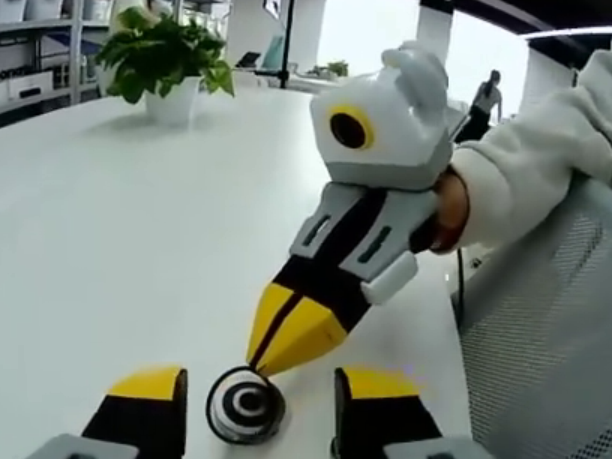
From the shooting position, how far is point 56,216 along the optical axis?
1.036 ft

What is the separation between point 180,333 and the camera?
221 millimetres

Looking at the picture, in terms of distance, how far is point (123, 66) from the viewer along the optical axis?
597 millimetres

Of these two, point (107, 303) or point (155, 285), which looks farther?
point (155, 285)

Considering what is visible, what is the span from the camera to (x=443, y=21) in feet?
14.267

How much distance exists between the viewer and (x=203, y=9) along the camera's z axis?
361.9cm

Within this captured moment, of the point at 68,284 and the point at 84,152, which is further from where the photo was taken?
the point at 84,152

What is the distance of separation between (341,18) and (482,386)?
5892 mm

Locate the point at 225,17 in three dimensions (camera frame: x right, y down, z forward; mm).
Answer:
(-1153, -3253, 3948)

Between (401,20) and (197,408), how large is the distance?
5991 millimetres

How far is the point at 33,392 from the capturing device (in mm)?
135

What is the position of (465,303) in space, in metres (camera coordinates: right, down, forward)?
(0.171, 0.078, 0.301)

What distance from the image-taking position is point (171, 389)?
3.38 inches

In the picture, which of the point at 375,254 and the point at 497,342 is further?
the point at 497,342

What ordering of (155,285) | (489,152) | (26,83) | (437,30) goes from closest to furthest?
(489,152)
(155,285)
(26,83)
(437,30)

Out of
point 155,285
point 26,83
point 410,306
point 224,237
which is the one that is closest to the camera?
point 155,285

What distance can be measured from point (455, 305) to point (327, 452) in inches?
8.55

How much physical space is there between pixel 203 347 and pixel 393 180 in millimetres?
175

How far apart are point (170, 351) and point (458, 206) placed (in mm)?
230

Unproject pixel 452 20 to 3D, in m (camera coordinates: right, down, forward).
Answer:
(2.687, -3.656, 4.282)

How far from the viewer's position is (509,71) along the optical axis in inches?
172.73

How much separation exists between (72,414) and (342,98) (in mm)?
255

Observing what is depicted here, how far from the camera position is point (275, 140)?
2.410 feet
